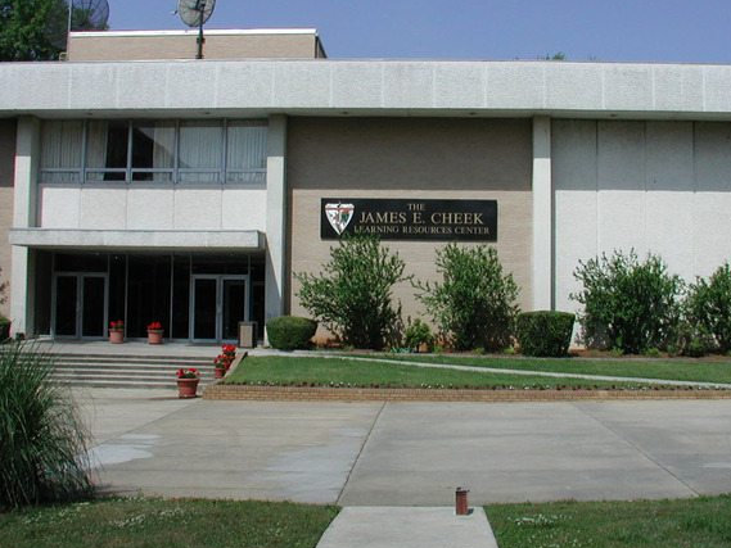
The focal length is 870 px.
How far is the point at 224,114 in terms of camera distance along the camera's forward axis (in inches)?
1104

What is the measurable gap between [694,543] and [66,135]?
26774 millimetres

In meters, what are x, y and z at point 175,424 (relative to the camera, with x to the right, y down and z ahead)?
(-3.22, 2.54, 14.92)

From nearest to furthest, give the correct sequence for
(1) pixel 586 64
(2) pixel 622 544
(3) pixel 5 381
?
(2) pixel 622 544 < (3) pixel 5 381 < (1) pixel 586 64

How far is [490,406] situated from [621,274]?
1077 centimetres

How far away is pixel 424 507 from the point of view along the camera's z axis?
328 inches

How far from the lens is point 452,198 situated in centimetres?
2755

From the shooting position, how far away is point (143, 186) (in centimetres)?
2861

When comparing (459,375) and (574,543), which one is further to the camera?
(459,375)

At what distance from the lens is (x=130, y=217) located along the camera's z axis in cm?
2858

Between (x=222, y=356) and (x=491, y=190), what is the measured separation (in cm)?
1012

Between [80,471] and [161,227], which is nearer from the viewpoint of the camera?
[80,471]

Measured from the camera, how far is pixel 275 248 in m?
27.4

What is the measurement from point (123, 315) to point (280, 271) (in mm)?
6150

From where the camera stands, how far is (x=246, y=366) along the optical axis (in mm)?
22909

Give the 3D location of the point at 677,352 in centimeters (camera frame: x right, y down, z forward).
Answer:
(966, 242, 2673)

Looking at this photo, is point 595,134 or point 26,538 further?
point 595,134

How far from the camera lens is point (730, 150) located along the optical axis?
90.3 feet

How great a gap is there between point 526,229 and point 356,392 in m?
11.0

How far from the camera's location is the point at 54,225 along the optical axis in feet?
94.5

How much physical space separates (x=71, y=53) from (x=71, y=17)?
94.4 inches

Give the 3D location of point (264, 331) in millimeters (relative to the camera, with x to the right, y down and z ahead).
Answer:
(-3330, 1894, 28796)

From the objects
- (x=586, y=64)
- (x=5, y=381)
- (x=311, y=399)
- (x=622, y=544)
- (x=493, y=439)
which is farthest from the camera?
(x=586, y=64)
